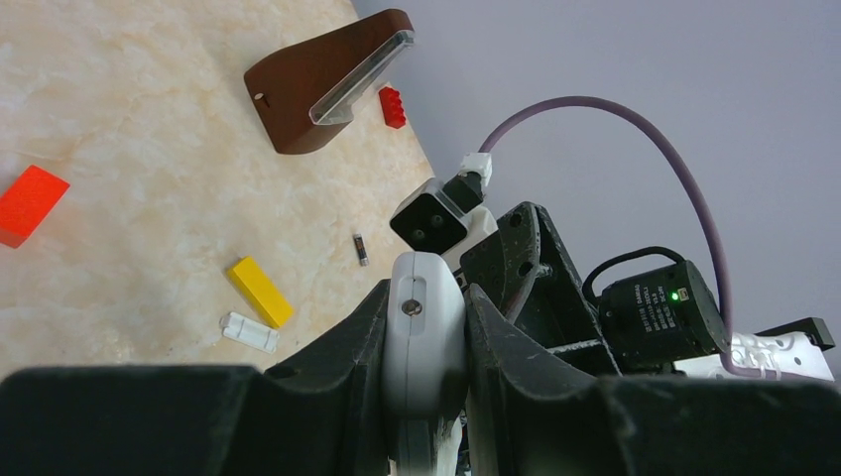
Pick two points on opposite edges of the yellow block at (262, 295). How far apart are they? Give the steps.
True size ≈ 7.5 cm
Opposite edges: (237, 264), (284, 322)
Size in the image = √((284 - 237)² + (322 - 264)²) = 75 px
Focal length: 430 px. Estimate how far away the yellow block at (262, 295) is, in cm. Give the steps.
Distance from the camera = focal length × true size / size in the image = 430 × 7.5 / 75 = 43.0 cm
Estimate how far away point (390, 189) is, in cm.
67.0
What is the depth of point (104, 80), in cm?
37.6
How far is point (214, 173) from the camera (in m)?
0.437
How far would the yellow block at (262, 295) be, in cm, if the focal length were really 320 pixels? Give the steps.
Distance from the camera = focal length × true size / size in the image = 320 × 7.5 / 75 = 32.0 cm
